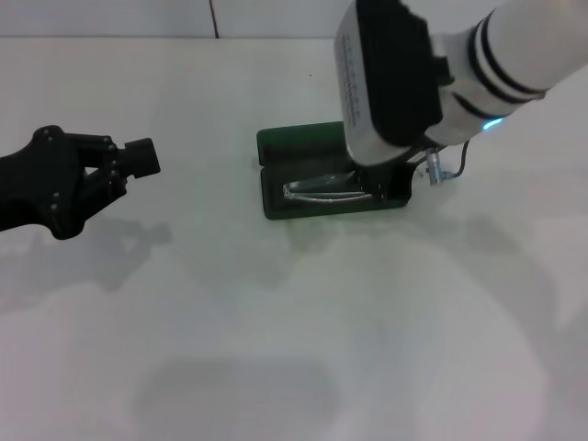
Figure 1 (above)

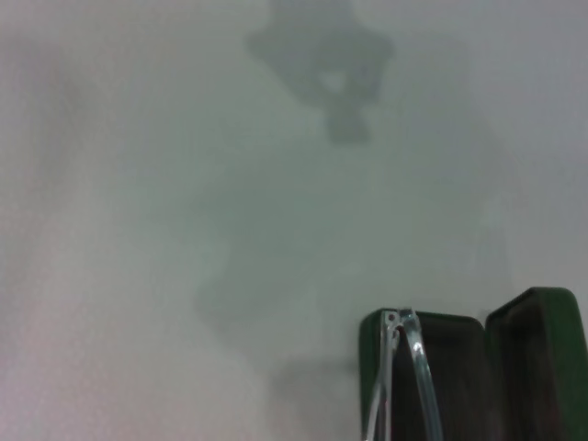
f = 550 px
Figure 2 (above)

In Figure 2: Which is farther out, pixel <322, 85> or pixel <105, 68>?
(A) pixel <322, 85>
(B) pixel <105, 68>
A
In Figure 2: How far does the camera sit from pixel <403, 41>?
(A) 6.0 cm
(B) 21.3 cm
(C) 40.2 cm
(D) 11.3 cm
C
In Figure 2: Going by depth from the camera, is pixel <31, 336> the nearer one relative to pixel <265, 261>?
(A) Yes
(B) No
A
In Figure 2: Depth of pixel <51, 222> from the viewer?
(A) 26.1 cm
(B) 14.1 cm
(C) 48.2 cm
A
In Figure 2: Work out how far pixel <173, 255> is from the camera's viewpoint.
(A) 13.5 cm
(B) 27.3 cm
B
